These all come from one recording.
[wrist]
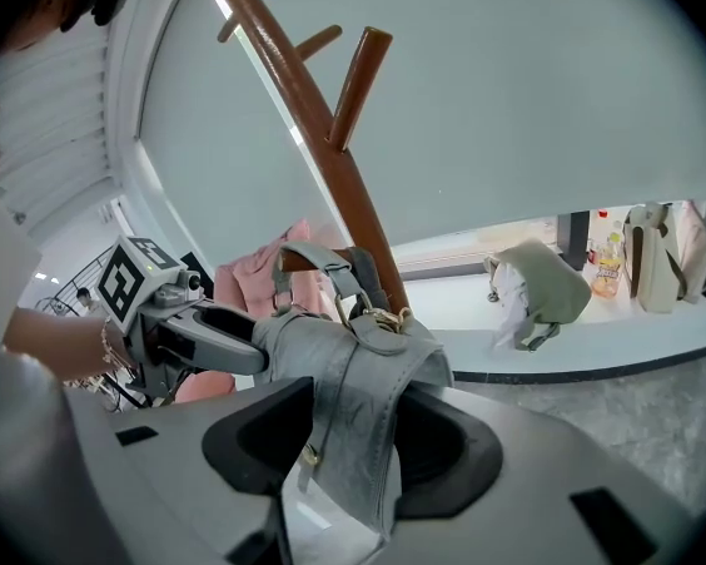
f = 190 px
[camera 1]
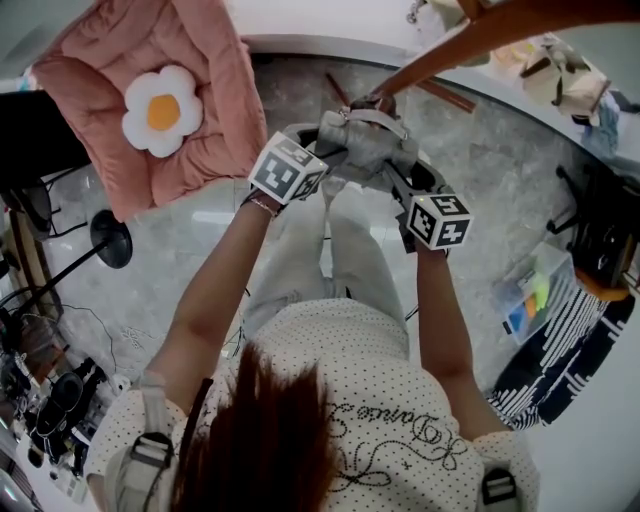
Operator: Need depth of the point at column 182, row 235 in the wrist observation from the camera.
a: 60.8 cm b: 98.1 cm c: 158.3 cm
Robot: c: 158.3 cm
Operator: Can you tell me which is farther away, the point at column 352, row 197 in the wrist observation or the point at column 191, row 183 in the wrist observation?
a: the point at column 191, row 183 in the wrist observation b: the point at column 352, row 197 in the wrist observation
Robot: a: the point at column 191, row 183 in the wrist observation
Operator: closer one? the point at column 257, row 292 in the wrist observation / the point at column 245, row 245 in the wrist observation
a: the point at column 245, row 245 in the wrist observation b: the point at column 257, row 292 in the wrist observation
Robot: b: the point at column 257, row 292 in the wrist observation
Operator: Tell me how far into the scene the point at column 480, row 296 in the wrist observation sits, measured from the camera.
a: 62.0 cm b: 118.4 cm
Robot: a: 62.0 cm
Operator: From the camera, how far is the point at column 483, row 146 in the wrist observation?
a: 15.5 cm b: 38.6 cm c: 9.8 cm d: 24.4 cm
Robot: b: 38.6 cm
